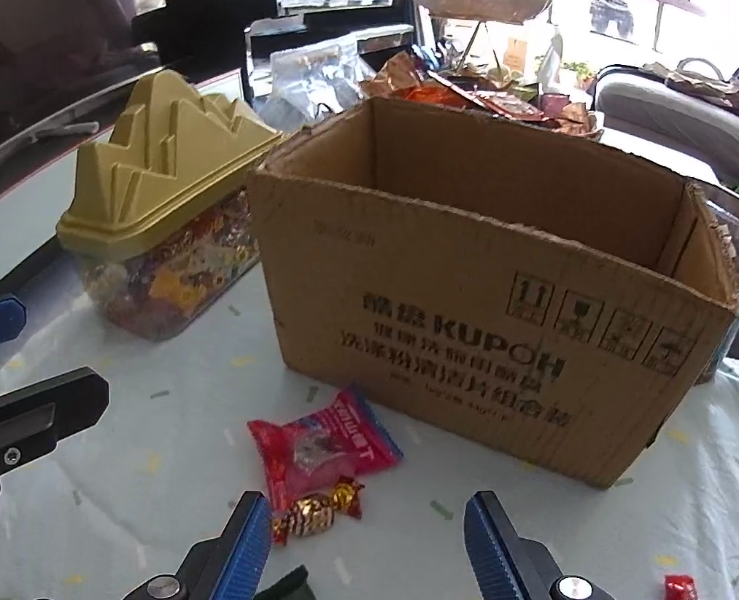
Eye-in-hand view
**At which pixel can you see a small red sweet, and how far away, in cm?**
(680, 593), 16 cm

**How far back from the lens is the red packet at (322, 454)? No need to be exact. Tell me briefly.**
Roughly 23 cm from the viewpoint.

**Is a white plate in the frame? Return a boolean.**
False

